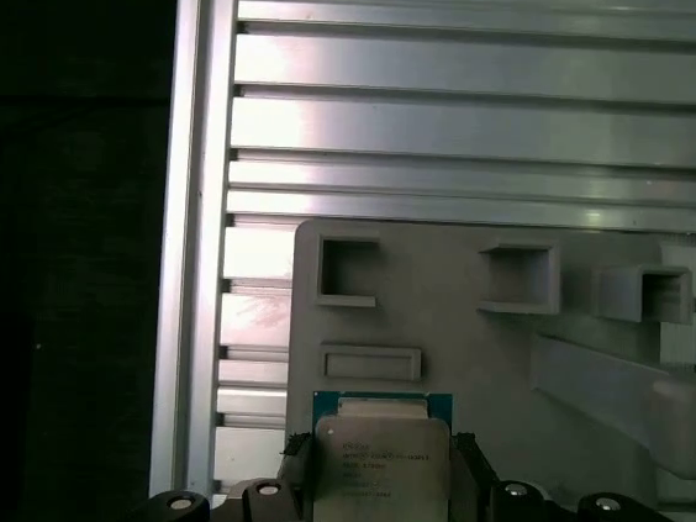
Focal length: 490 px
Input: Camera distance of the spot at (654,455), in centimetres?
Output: around 15.7cm
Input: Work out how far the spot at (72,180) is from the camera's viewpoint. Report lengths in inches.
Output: around 44.8in
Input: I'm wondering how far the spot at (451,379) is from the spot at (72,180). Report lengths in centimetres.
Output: around 113.7cm
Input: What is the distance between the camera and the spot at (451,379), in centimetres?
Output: around 28.4cm
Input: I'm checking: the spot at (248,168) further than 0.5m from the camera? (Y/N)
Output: N
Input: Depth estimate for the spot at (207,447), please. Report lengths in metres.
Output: around 0.291m
